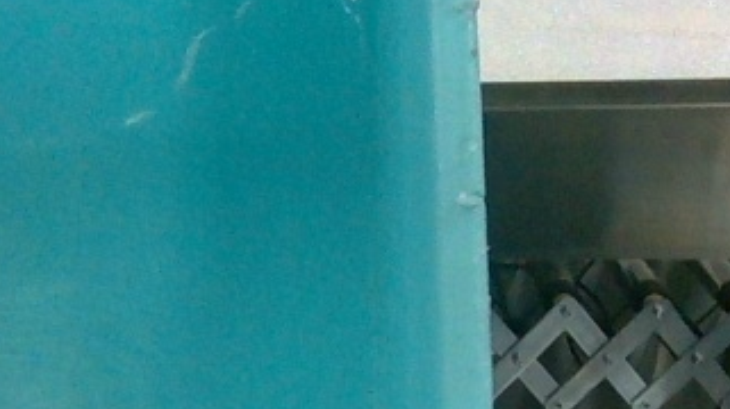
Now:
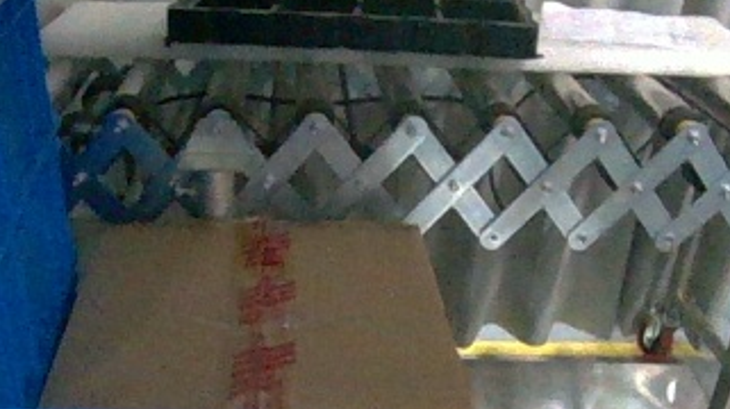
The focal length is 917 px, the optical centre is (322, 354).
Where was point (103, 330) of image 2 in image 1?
out of view
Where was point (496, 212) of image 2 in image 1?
[561, 382]
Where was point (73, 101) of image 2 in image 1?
hidden
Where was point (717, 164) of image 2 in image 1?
out of view
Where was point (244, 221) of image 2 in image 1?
hidden
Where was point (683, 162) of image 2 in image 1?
out of view
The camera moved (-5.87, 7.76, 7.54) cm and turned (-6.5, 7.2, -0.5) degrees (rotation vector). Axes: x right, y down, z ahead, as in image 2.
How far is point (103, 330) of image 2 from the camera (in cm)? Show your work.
Same point in image 1: out of view, so can't triangulate
Depth ≈ 89.4 cm
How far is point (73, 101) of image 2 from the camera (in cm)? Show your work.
Same point in image 1: hidden, so can't triangulate
Depth ≈ 118.9 cm
